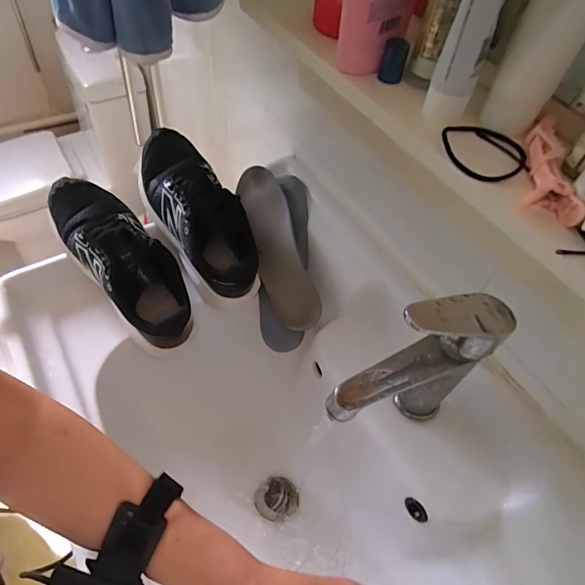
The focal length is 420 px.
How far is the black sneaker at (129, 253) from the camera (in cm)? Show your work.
Edge pixels: (56, 181), (187, 339)
Actual span parallel to the image plane ~ 26.2 cm
Span in the image = sqrt((187 - 56)**2 + (339 - 181)**2) = 205 px
Depth = focal length * actual span / span in the image = 420 * 26.2 / 205 = 53.7 cm
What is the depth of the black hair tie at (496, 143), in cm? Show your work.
Edge pixels: (440, 138), (527, 166)
Actual span parallel to the image plane ~ 6.5 cm
Span in the image = sqrt((527 - 440)**2 + (166 - 138)**2) = 91 px
Depth = focal length * actual span / span in the image = 420 * 6.5 / 91 = 30.0 cm
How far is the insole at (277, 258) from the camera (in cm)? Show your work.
Edge pixels: (261, 166), (294, 349)
Actual span parallel to the image plane ~ 26.5 cm
Span in the image = sqrt((294 - 261)**2 + (349 - 166)**2) = 186 px
Depth = focal length * actual span / span in the image = 420 * 26.5 / 186 = 59.8 cm
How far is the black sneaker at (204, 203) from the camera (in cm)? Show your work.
Edge pixels: (147, 139), (251, 291)
Actual span parallel to the image plane ~ 25.0 cm
Span in the image = sqrt((251 - 147)**2 + (291 - 139)**2) = 184 px
Depth = focal length * actual span / span in the image = 420 * 25.0 / 184 = 57.1 cm
